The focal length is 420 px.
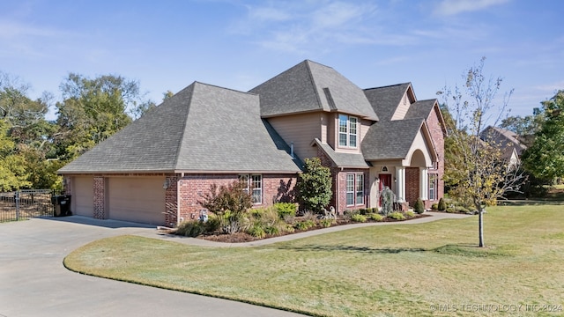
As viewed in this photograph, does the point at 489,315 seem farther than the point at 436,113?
No

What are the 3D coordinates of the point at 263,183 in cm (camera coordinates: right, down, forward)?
(-97, 129, 2139)

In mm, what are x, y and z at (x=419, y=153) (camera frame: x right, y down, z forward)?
(8978, -316, 27062)

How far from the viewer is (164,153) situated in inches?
738

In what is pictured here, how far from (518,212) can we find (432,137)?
716 centimetres

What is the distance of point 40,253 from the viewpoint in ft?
42.1

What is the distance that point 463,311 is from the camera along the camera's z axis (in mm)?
6770

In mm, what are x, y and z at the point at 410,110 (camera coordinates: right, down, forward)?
(9339, -3498, 30281)

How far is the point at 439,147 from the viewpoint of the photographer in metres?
31.6

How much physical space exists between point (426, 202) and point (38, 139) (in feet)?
110

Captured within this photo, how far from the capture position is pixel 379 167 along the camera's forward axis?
25750mm

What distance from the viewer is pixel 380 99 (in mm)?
29812

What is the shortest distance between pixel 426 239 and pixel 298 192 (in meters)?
8.61

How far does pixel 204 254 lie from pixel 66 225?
33.3ft

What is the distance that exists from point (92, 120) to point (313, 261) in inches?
1314

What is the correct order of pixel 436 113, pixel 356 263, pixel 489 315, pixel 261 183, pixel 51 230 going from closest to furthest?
pixel 489 315 < pixel 356 263 < pixel 51 230 < pixel 261 183 < pixel 436 113

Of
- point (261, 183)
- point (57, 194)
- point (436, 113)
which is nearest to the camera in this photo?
point (261, 183)

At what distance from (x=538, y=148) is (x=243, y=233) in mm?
32047

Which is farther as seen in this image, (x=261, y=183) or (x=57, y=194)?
(x=57, y=194)

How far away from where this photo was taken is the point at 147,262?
36.5ft

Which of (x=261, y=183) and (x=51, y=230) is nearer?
(x=51, y=230)

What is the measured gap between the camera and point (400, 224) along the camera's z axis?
20.3 metres

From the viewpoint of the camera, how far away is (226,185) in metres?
19.2
